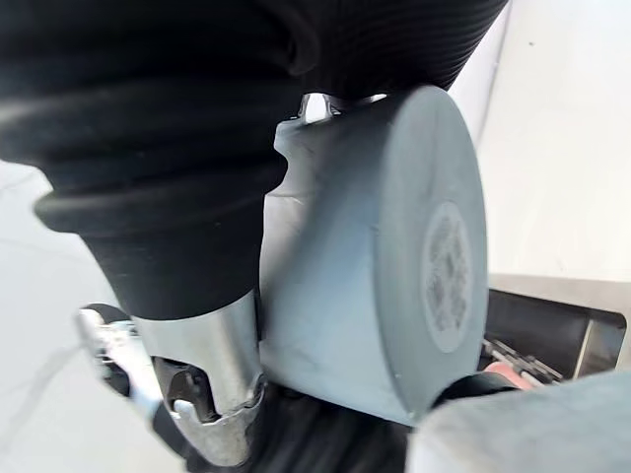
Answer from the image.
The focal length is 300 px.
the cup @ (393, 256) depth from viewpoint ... 6.8cm
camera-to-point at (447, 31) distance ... 6.5cm
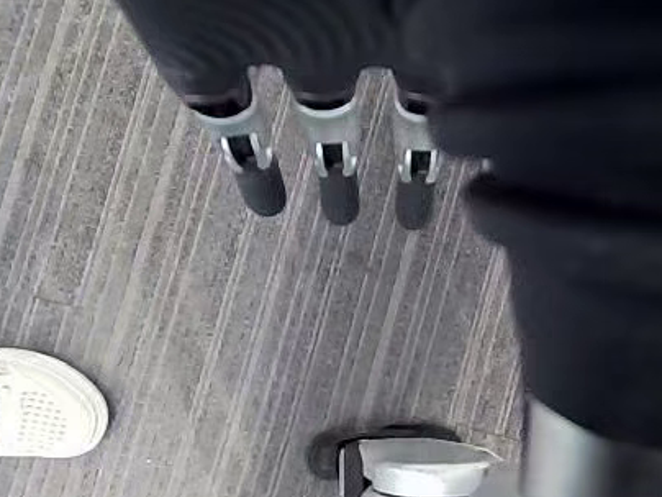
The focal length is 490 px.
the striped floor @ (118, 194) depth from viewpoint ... 56.2cm
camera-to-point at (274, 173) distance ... 17.5cm
